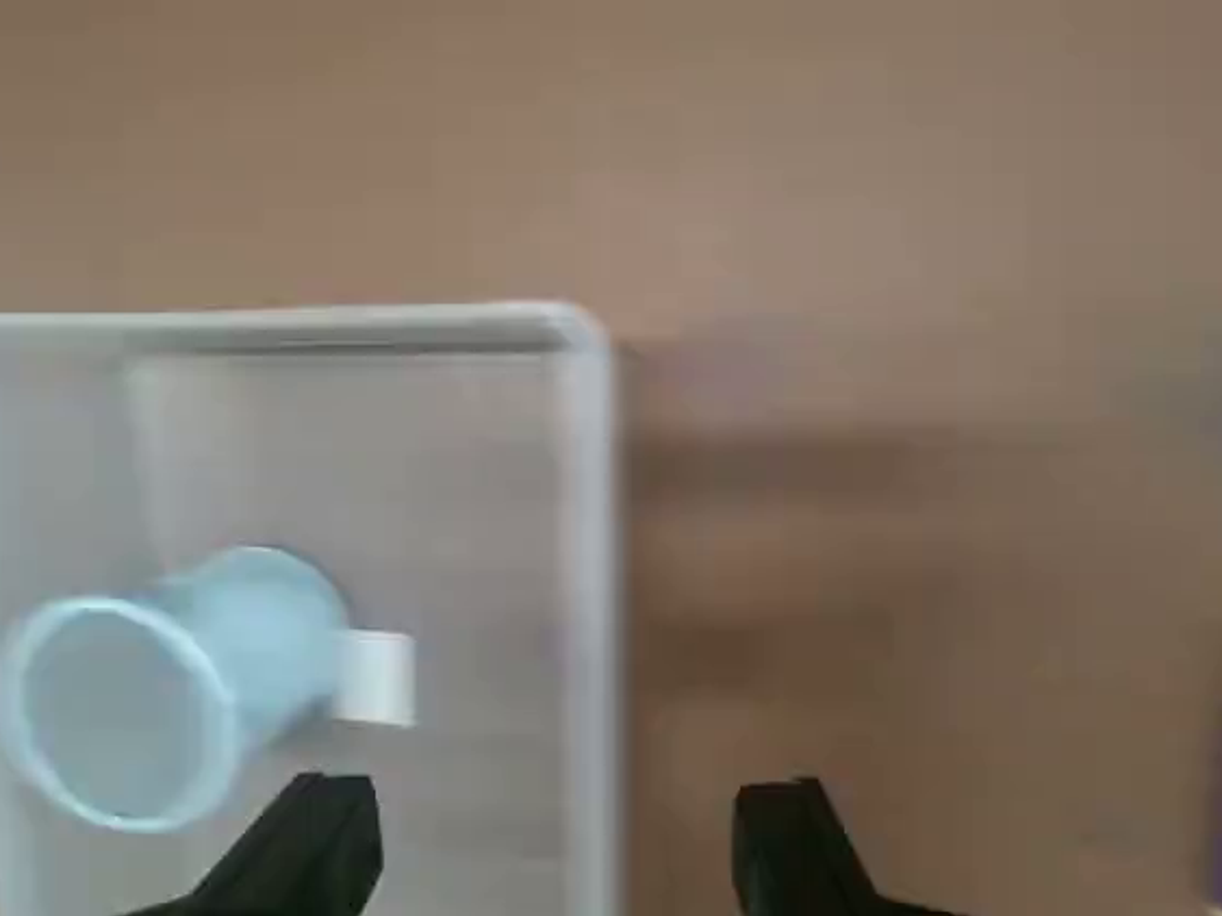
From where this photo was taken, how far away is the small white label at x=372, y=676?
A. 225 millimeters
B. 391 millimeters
B
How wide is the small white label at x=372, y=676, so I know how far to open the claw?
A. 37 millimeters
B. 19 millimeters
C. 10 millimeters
A
